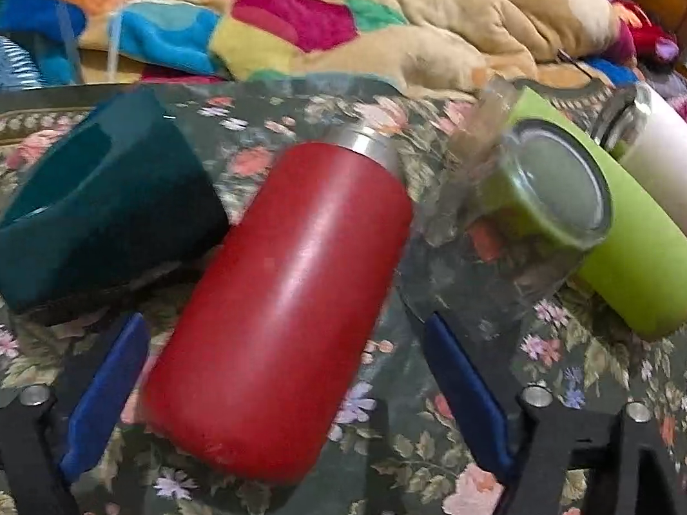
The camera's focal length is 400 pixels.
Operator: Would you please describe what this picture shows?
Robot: A gripper with blue-padded fingers is positioned over a red bottle, with a dark teal container, a clear container and other drinkware-like items nearby.
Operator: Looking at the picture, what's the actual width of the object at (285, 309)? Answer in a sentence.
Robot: To fit around the object at (285, 309), the fingers should spread 2.1 in.
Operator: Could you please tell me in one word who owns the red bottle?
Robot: Unknown
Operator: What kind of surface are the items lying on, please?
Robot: A dark floral-patterned fabric
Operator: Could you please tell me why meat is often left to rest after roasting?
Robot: Resting helps the meat keep more of its juices when it is sliced.
